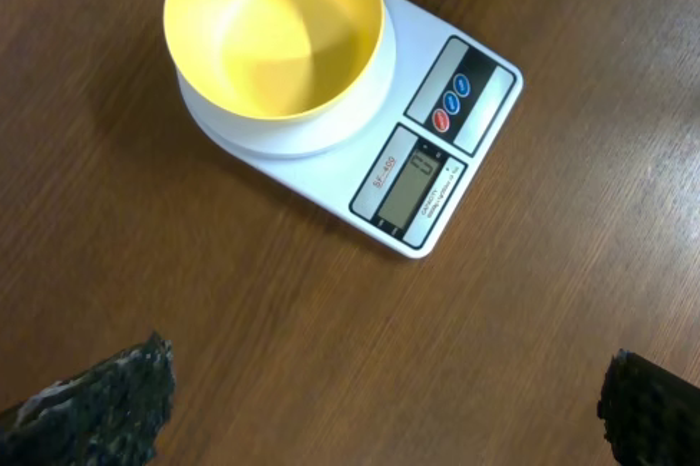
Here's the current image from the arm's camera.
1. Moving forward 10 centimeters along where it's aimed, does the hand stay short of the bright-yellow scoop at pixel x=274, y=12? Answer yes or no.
Yes
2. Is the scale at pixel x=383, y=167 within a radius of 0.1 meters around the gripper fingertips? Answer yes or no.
No
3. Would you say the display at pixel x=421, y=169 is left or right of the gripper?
Right
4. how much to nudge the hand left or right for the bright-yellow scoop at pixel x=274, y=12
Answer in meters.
0.078 meters left
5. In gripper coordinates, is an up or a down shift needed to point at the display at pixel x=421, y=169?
Down
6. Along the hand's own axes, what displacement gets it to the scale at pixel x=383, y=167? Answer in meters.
0.007 meters left, 0.039 meters down, 0.219 meters forward
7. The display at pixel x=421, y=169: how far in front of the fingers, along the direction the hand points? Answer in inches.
About 8.7 inches
